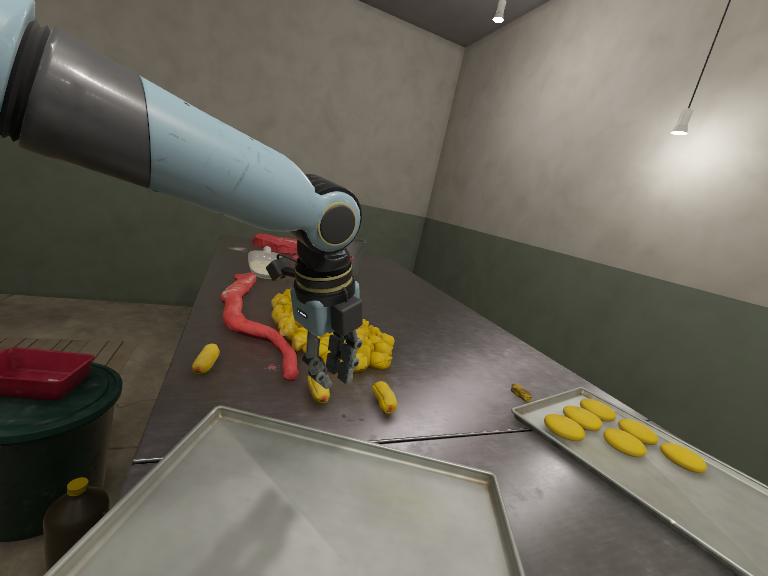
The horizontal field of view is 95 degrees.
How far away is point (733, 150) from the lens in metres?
1.31

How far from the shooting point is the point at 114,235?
102.51 inches

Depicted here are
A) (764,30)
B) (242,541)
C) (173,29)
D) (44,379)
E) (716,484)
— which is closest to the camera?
(242,541)

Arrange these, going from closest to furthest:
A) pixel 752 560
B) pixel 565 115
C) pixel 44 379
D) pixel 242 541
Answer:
pixel 242 541
pixel 752 560
pixel 44 379
pixel 565 115

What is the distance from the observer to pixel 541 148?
2.17 metres

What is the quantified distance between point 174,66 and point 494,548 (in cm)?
316.6

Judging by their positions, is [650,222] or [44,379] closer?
[44,379]

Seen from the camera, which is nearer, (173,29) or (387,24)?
(173,29)

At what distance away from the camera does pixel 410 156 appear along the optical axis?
321.5 cm

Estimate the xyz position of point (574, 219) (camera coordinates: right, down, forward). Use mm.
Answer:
(1038, -373, 1909)

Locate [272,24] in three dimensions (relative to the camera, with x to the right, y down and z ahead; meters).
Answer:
(-0.814, -1.923, 2.558)

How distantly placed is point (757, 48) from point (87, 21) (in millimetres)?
3471

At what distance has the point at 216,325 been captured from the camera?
30.73 inches

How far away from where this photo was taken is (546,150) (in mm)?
2135

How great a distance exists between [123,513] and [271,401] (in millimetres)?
237

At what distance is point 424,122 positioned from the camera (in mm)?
3166

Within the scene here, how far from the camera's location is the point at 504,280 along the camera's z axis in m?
2.35

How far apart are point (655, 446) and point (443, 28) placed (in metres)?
3.25

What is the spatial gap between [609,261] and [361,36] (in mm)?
2506

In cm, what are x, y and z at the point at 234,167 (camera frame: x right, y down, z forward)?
(-11.1, -8.9, 26.0)

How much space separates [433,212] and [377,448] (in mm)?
3023

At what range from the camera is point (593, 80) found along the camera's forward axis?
1885mm

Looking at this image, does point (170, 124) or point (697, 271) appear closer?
point (170, 124)
